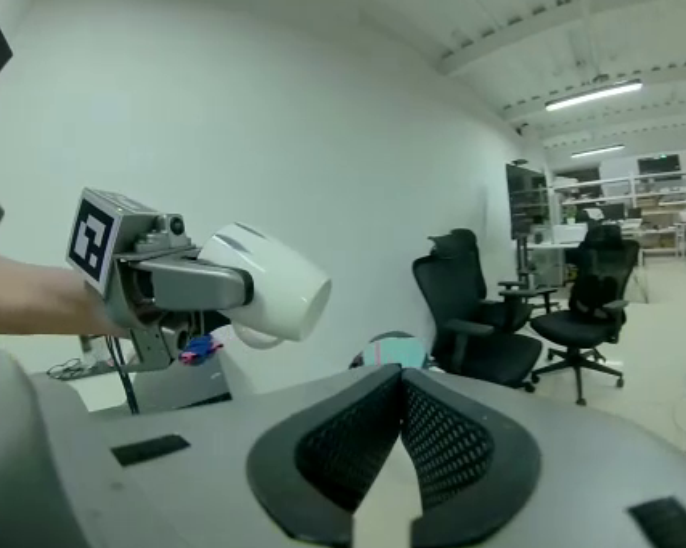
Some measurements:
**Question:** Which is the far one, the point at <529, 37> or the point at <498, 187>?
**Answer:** Of the point at <529, 37> and the point at <498, 187>, the one with the larger depth is the point at <498, 187>.

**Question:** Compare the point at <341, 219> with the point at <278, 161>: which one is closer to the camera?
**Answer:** From the camera's viewpoint, the closer of the point at <341, 219> and the point at <278, 161> is the point at <278, 161>.

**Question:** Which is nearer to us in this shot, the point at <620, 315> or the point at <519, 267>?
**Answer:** Of the point at <519, 267> and the point at <620, 315>, the one nearer the lens is the point at <620, 315>.

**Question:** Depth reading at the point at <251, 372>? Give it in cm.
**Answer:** The z-distance from the camera to the point at <251, 372> is 108.8 centimeters.

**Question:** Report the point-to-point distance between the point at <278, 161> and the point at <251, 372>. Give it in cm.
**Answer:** The Euclidean distance from the point at <278, 161> to the point at <251, 372> measures 97.2 centimeters.

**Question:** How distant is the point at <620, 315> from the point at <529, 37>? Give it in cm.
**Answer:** Between the point at <529, 37> and the point at <620, 315>, the distance is 222.1 centimeters.

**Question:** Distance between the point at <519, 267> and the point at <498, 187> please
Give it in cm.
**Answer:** The point at <498, 187> lies at a distance from the point at <519, 267> of about 111.1 centimeters.

